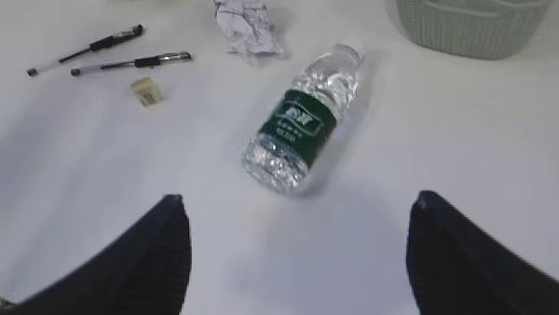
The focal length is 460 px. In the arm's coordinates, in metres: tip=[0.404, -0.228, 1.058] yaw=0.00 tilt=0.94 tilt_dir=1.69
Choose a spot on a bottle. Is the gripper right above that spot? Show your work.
Bottle: pixel (302, 118)
Where the gripper would land: (350, 312)
Error right in the picture ≈ -0.029 m
Error up in the picture ≈ 0.157 m
Picture right, in the arm's axes = (cos(yaw), sin(yaw)) = (cos(0.00), sin(0.00)) = (1.000, 0.000)
Picture up, in the arm's axes = (-sin(yaw), cos(yaw)) = (0.000, 1.000)
Move = error right · picture right + error up · picture up = -0.029 · (1.000, 0.000) + 0.157 · (0.000, 1.000) = (-0.029, 0.157) m
Goal = tip + move = (0.404, -0.228) + (-0.029, 0.157) = (0.375, -0.071) m
Length of the move = √((-0.029)² + 0.157²) = 0.160 m
Lined up (within 0.02 m)? 0.160 ≥ 0.02, so no
